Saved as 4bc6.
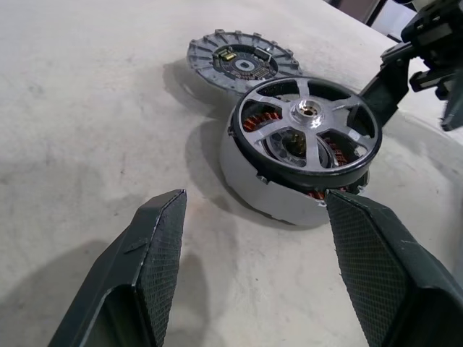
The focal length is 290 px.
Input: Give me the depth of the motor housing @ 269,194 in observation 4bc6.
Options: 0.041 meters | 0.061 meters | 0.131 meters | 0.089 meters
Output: 0.131 meters
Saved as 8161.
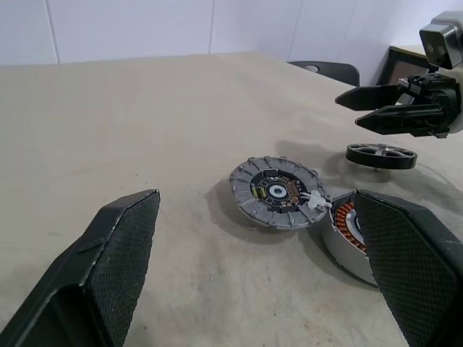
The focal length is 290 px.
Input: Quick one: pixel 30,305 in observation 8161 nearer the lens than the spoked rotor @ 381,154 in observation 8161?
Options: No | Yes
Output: Yes
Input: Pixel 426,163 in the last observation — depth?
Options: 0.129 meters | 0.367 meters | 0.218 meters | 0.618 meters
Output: 0.367 meters
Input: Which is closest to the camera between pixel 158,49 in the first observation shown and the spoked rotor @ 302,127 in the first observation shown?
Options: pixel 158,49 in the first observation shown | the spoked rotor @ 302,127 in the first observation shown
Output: the spoked rotor @ 302,127 in the first observation shown
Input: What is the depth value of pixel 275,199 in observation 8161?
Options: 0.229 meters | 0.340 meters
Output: 0.229 meters
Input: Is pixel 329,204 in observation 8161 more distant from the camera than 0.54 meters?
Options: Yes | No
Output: No
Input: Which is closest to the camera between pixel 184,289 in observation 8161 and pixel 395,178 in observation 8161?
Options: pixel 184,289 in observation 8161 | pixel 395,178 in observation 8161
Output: pixel 184,289 in observation 8161
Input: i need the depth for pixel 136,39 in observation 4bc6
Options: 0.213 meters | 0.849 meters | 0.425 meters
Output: 0.213 meters
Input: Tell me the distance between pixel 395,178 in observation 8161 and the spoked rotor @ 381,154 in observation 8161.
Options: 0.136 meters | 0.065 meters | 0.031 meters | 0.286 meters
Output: 0.065 meters
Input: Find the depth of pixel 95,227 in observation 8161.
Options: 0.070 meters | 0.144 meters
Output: 0.070 meters
